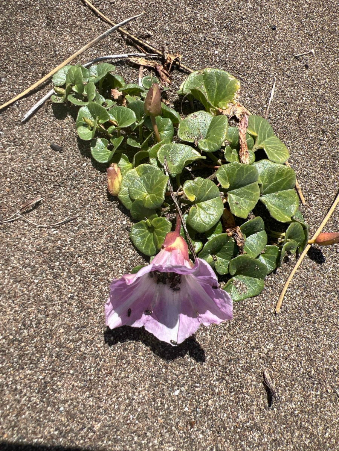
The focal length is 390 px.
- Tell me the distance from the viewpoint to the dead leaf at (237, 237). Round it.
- Estimated at 16 centimetres.
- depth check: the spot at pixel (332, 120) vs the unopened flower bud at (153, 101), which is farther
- The spot at pixel (332, 120), it's more distant.
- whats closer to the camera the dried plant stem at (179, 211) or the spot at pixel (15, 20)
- The dried plant stem at (179, 211) is closer to the camera.
